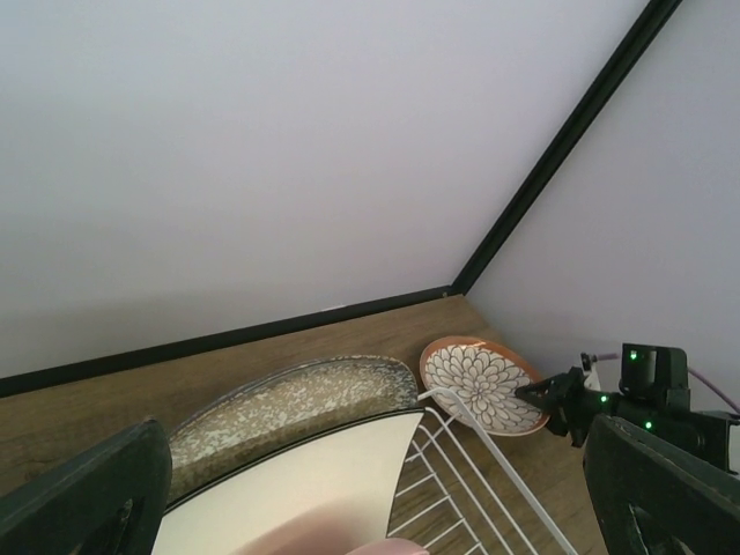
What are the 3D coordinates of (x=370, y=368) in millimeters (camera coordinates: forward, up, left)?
(338, -65, 3)

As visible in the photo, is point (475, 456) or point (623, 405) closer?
point (623, 405)

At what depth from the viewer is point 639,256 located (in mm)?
731

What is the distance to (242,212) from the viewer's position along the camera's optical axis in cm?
50.8

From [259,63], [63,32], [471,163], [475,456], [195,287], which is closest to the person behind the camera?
[63,32]

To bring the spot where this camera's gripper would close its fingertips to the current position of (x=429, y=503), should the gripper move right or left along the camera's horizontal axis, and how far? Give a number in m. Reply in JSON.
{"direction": "right", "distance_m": 0.067}

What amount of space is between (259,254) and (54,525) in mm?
527

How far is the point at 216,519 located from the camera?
27.7 centimetres

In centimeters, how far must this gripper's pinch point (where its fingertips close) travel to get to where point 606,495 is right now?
4.5

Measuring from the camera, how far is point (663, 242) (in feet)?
2.31

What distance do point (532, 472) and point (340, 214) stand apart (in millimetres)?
465

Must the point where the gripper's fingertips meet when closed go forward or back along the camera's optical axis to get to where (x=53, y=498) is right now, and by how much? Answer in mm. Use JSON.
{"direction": "back", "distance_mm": 33}

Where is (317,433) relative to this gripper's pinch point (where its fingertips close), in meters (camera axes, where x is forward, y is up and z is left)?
(0.216, -0.069, 0.040)

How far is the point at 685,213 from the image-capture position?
26.68 inches

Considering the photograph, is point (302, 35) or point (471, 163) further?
point (471, 163)

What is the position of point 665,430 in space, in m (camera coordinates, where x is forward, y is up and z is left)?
(0.521, -0.174, -0.338)

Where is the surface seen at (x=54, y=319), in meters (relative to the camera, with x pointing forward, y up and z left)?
(0.467, -0.040, 0.334)

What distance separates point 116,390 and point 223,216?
23.0 cm

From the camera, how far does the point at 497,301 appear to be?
944 millimetres

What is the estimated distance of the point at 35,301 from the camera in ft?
1.44

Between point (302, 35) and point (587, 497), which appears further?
point (587, 497)

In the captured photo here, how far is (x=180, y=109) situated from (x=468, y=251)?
2.123 feet

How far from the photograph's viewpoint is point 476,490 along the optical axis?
0.60 m

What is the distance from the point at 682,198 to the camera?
67.7 centimetres

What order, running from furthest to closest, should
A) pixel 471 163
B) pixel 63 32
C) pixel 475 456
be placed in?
pixel 471 163, pixel 475 456, pixel 63 32

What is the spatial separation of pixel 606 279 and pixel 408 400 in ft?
1.81

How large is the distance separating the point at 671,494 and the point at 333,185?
526mm
